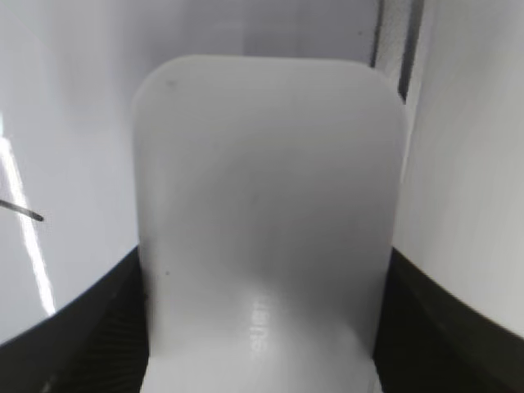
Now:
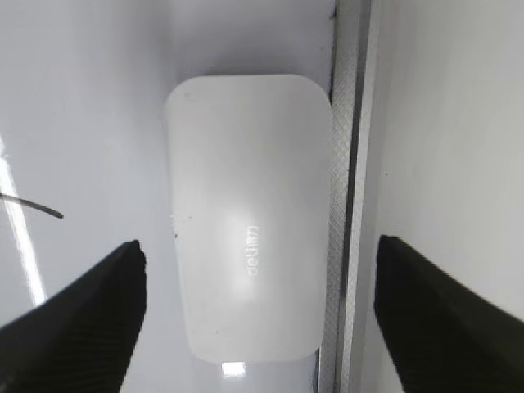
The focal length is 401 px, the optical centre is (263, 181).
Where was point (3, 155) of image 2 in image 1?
out of view
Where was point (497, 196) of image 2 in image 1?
out of view
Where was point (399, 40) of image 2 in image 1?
[443, 25]
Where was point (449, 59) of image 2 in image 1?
[500, 50]
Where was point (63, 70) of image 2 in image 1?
[35, 46]
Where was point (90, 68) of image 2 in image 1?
[68, 45]
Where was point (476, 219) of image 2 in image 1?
[511, 235]
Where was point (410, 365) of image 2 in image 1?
on the gripper
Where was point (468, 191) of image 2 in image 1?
[506, 203]
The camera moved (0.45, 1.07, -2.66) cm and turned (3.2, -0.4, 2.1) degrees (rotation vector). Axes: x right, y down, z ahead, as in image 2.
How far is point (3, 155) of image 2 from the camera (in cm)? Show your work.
Match in image 1: out of view, so can't triangulate
Depth by eye ≈ 18.0 cm
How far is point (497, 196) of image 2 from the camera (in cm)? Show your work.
Match in image 1: out of view, so can't triangulate
Depth by eye ≈ 19.8 cm
